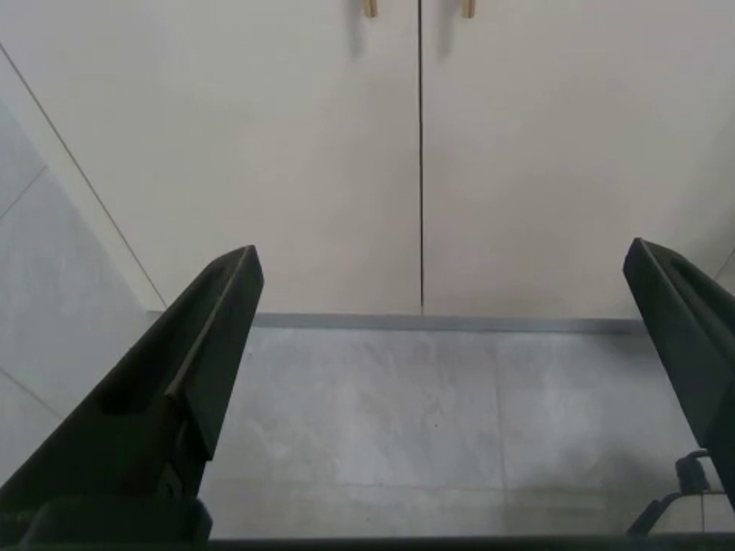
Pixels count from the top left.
Q: Estimate the distance that separates point <633, 331> and point <170, 231>. [cm] Number only.
A: 72.6
Q: Estimate depth: point <282, 173>. [cm] Number only.
A: 57.6
Q: What is the distance between the camera and point <316, 424> (cm)? Number only.
A: 74.3
Q: How much is the distance from point <146, 175> to point <316, 424> (cm)? Number only.
A: 40.9
Q: Is point <163, 276> less than 40 cm away from where the picture was taken?
A: no
Q: Compare the depth of point <633, 331> and point <146, 175>. Which is farther?
A: point <633, 331>
